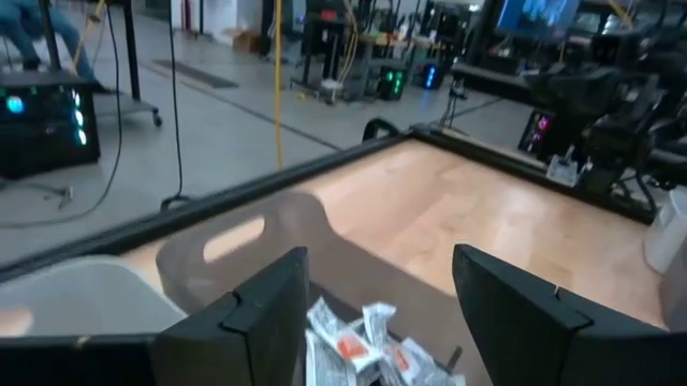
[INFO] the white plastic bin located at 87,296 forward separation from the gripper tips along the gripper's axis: 0.06 meters.
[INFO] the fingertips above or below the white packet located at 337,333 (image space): Above.
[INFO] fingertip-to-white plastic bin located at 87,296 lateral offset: Left 0.15 meters.
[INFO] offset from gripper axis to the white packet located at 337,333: Left 0.02 meters, then down 0.12 meters.
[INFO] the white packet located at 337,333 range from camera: 0.24 meters.
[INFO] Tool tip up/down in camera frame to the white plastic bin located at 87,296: Down.
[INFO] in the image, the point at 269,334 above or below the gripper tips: Below.
